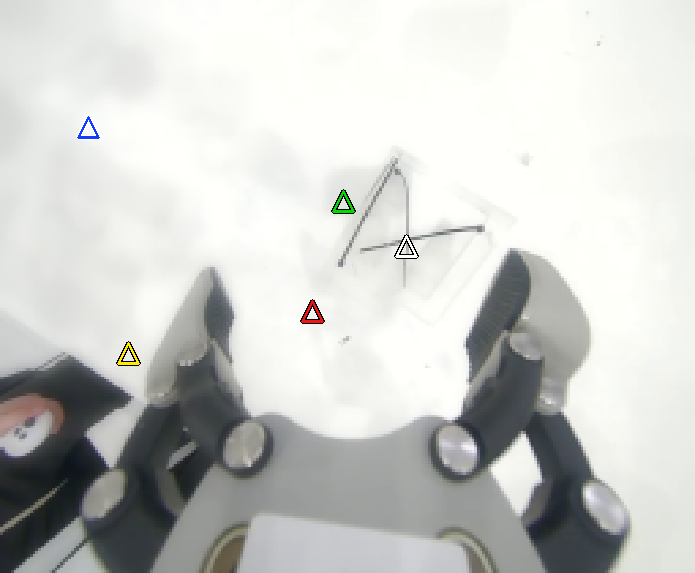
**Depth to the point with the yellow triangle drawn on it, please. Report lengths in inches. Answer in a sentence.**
The point with the yellow triangle drawn on it lies at roughly 12.7 inches from the camera.

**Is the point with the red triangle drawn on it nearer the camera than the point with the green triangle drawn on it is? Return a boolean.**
False

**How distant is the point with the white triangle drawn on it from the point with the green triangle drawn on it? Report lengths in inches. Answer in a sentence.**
The point with the white triangle drawn on it lies at a distance from the point with the green triangle drawn on it of about 2.5 inches.

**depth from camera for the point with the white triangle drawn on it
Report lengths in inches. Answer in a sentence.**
The estimated depth of the point with the white triangle drawn on it from the camera is 8.9 inches.

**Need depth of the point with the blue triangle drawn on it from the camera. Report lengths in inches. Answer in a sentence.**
The range from the camera to the point with the blue triangle drawn on it is 9.8 inches.

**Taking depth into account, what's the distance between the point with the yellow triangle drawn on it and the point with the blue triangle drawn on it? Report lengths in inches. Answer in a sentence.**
The Euclidean distance from the point with the yellow triangle drawn on it to the point with the blue triangle drawn on it measures 9.2 inches.

